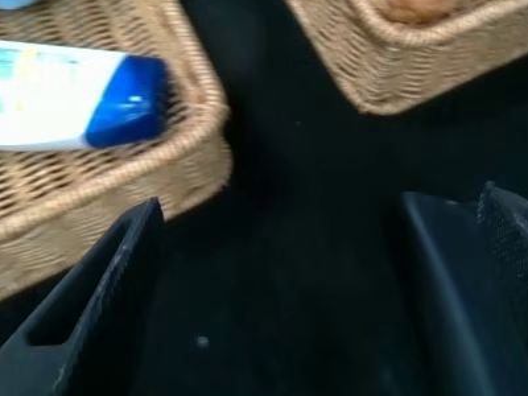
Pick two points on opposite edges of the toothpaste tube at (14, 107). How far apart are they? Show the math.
Actual size ≈ 5.5 cm
Edge pixels: (10, 149), (21, 42)
Size in pixels = √((21 − 10)² + (149 − 42)²) = 108 px
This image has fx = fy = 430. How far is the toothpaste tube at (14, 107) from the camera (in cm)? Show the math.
Distance = focal length × actual size ÷ size in pixels = 430 × 5.5 ÷ 108 = 21.9 cm
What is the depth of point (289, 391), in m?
0.22
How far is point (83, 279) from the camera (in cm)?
8.8
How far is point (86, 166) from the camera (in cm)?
24.6
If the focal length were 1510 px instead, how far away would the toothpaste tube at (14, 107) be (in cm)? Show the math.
Distance = focal length × actual size ÷ size in pixels = 1510 × 5.5 ÷ 108 = 76.9 cm
